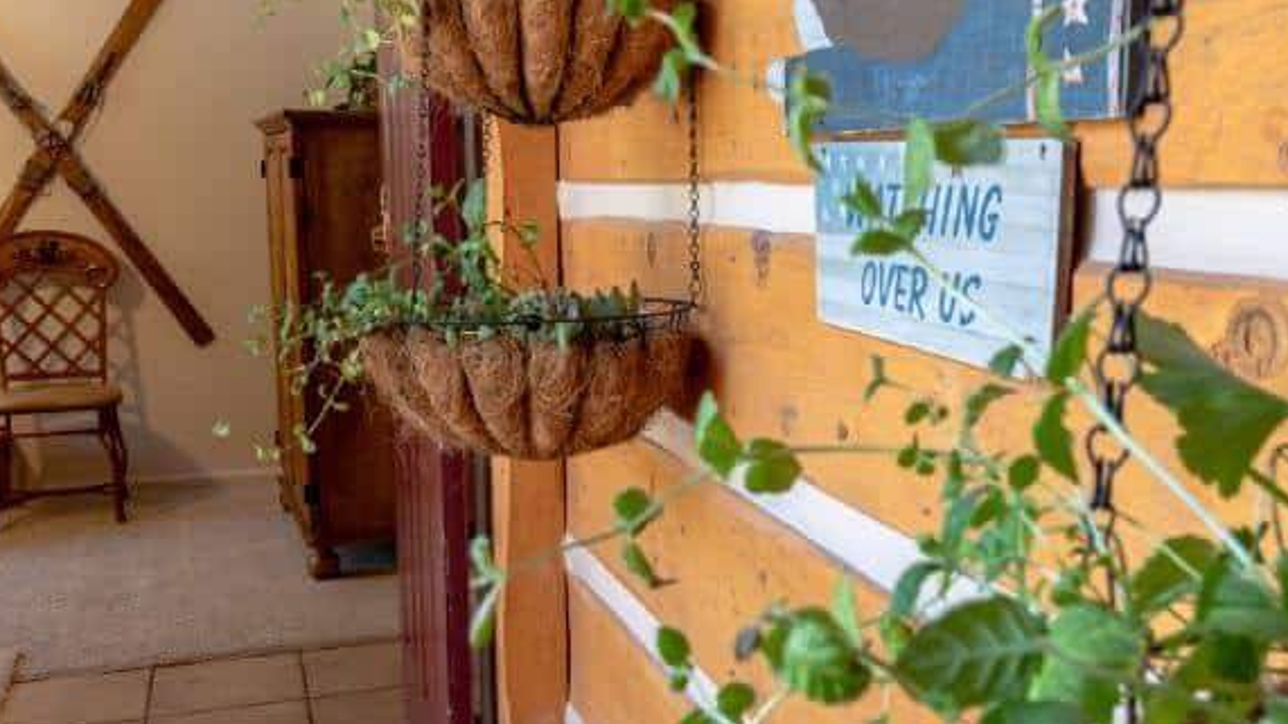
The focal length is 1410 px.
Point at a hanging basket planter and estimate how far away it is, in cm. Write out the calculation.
Pixel: (533, 380)
Edges: (366, 386), (691, 366)
Span in the image = √((691 − 366)² + (386 − 366)²) = 326 px
True span ≈ 31.0 cm
Depth = focal length × true span / span in the image = 1410 × 31.0 / 326 = 134.1 cm
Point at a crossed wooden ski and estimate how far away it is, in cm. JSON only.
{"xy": [39, 118], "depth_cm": 437.5}
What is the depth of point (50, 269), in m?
4.41
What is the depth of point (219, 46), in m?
4.53
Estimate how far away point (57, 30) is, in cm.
439.4
